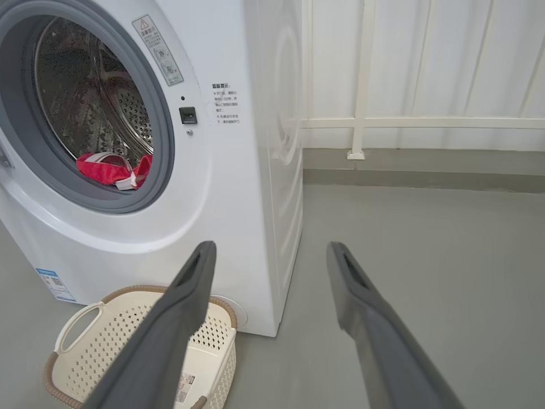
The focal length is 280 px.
depth to point (108,174) = 56 cm
viewer distance to point (393,15) = 114 cm
point (371,302) distance from point (438,119) = 137 cm
estimated depth of point (371,302) = 8 cm
point (366,62) depth from viewpoint = 115 cm
point (438,119) range from camera = 121 cm
point (473,353) to point (393,15) straight line = 119 cm
